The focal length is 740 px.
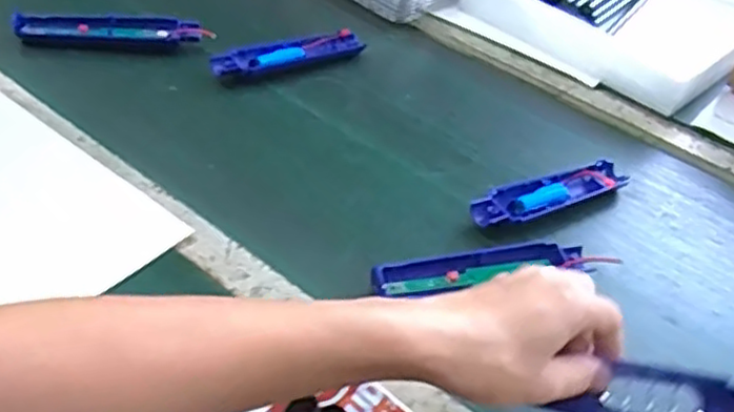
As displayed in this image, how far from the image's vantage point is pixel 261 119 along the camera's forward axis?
2.249 feet

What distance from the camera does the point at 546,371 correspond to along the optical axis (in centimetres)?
37.3

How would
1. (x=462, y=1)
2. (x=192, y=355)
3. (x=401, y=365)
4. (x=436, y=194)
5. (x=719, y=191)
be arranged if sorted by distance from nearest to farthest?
(x=192, y=355) → (x=401, y=365) → (x=436, y=194) → (x=719, y=191) → (x=462, y=1)

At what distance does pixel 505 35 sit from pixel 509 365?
57.3 centimetres

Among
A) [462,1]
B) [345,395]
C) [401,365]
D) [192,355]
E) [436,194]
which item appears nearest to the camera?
[192,355]

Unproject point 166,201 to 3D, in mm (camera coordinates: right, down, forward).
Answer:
(-154, -4, 569)

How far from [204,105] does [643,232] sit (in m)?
0.409

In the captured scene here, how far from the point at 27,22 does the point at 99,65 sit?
83mm

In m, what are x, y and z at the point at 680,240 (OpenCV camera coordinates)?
(0.269, 0.029, 0.633)

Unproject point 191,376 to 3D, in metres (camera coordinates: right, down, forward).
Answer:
(-0.070, 0.068, 0.296)

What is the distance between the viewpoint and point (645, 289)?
1.904ft

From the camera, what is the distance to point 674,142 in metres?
0.747

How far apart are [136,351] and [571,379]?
0.226m

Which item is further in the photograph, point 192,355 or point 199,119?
point 199,119

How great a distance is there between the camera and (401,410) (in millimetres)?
439

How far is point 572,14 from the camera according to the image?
2.874 ft

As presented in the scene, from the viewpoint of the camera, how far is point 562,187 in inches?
25.45

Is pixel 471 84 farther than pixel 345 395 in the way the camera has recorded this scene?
Yes

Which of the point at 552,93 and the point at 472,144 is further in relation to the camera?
the point at 552,93

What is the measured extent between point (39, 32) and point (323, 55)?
281 mm

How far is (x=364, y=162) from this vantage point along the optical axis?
2.138 feet

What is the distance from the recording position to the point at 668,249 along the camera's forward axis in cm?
62.1

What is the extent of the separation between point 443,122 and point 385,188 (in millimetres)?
142
